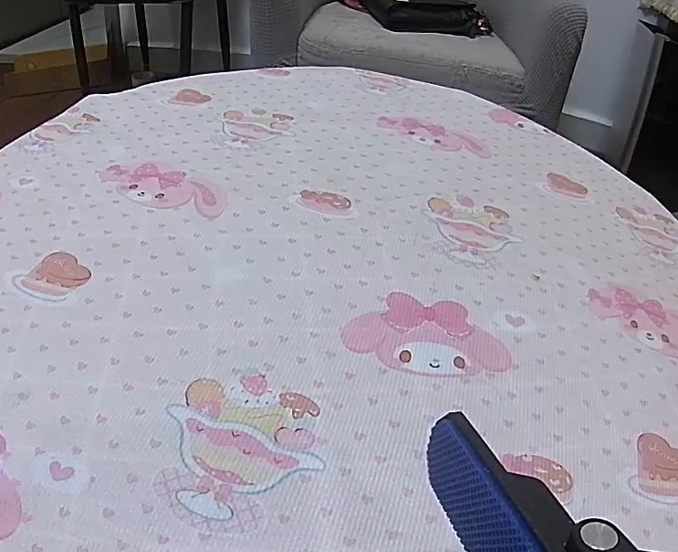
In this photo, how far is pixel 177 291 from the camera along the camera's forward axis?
0.240 metres

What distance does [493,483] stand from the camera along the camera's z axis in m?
0.093

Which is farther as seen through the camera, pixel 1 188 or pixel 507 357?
pixel 1 188

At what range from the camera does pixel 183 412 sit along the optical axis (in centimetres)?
19.2

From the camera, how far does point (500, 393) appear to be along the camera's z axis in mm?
217

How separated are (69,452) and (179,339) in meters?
0.066

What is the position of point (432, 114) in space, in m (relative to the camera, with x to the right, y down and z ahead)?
(0.076, -0.123, 0.421)

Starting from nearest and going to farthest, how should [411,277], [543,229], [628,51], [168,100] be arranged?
[411,277], [543,229], [168,100], [628,51]

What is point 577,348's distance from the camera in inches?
9.49

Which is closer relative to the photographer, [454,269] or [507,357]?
[507,357]

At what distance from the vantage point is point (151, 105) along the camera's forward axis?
0.385 metres

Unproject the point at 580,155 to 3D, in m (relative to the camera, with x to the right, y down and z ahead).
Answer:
(0.193, -0.090, 0.404)

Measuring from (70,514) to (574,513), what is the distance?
6.78 inches

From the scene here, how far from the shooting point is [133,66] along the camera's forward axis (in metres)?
1.758

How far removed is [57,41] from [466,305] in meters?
2.418

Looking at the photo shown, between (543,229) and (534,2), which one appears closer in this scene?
(543,229)

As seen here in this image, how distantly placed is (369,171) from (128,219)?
147mm

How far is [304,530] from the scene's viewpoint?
0.164 meters

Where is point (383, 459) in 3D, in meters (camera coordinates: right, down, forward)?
(0.017, 0.063, 0.189)

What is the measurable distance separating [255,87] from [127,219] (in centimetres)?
19.9

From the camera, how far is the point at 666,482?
0.187 metres

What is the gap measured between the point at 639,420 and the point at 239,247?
0.667 ft

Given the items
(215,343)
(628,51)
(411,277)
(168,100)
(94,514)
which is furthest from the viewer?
(628,51)
